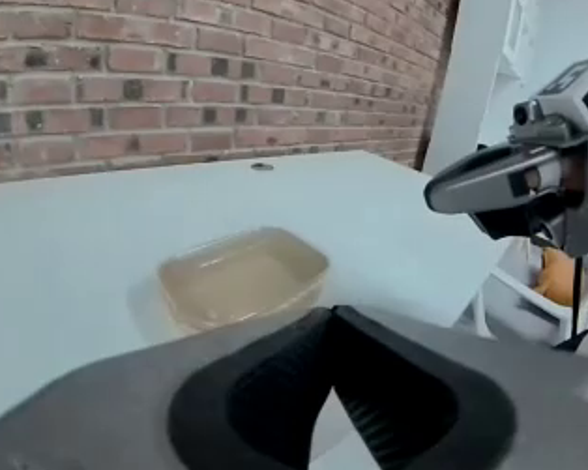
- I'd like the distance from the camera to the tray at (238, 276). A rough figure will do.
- about 0.29 meters
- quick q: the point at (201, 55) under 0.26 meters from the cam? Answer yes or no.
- no
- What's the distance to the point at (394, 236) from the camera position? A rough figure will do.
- about 0.47 meters
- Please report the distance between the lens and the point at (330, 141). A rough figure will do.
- about 0.93 meters
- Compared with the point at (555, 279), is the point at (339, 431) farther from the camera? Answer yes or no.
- no
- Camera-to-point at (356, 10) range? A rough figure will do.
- about 0.70 meters
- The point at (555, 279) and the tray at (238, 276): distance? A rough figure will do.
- about 0.89 meters
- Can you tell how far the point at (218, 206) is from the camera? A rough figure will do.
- about 0.49 meters
